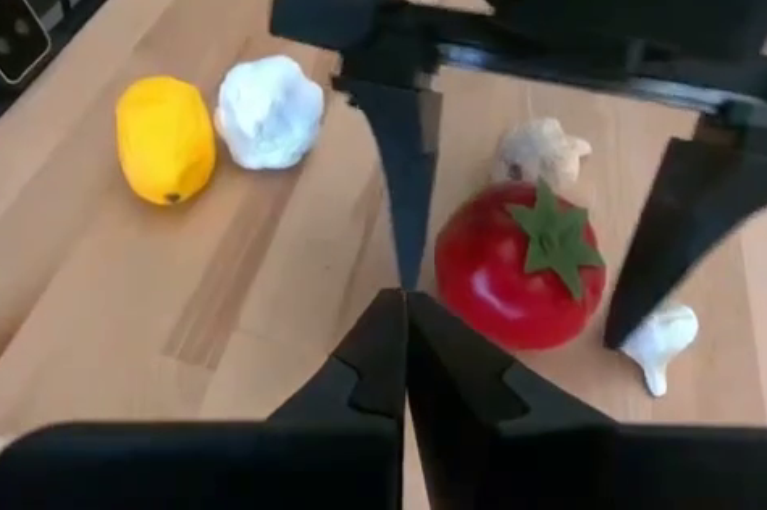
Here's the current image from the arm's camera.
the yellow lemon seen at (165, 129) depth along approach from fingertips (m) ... 0.152
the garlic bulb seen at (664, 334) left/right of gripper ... right
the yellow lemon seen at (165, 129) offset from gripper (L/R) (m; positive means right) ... -0.103
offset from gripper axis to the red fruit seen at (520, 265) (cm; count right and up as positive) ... (4.8, -2.7)
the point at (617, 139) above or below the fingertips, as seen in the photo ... above
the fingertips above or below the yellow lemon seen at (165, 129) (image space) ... below
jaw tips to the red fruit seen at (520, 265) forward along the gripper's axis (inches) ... 3.1
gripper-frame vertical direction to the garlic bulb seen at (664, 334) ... down
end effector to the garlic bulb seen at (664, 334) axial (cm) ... 8.5
